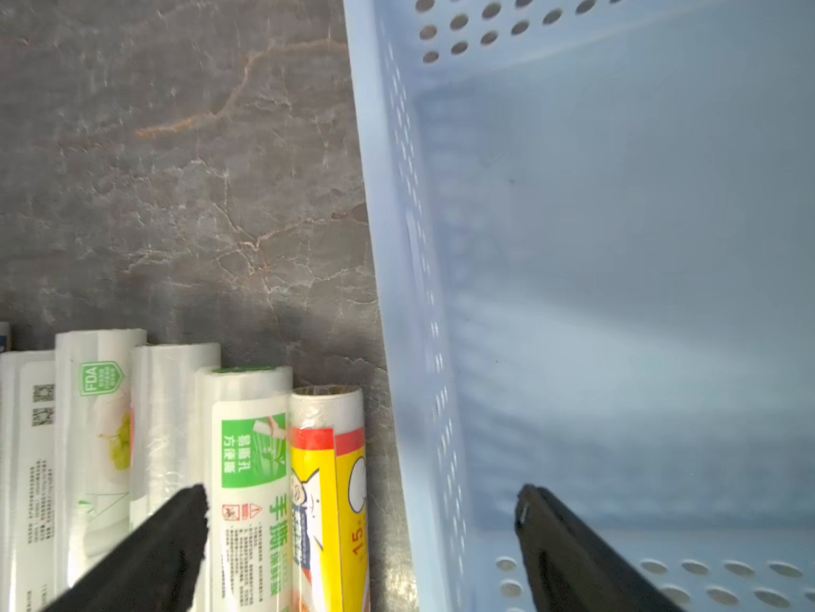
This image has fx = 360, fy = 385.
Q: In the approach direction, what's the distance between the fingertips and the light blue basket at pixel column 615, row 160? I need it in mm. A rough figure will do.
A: 129
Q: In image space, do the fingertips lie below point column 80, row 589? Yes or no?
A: No
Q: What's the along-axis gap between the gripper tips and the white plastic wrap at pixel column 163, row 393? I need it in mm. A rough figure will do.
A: 87
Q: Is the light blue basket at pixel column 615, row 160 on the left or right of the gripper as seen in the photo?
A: right
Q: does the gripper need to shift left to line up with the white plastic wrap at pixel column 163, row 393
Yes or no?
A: Yes
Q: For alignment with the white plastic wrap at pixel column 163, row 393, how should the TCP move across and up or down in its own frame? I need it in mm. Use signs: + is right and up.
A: (-104, -33)
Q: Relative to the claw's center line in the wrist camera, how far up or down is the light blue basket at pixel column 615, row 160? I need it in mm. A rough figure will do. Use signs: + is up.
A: 71
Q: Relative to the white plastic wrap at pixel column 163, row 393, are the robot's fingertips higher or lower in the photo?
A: Lower
